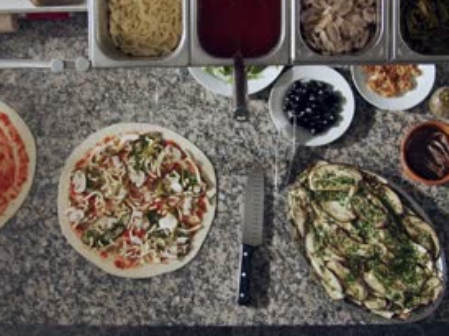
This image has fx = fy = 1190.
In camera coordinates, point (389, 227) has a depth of 2.21 m.
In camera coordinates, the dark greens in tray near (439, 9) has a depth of 1.96 m.
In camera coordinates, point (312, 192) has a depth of 2.23 m.
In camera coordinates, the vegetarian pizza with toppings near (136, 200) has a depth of 2.26 m.
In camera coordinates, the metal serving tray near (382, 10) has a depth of 1.94 m.
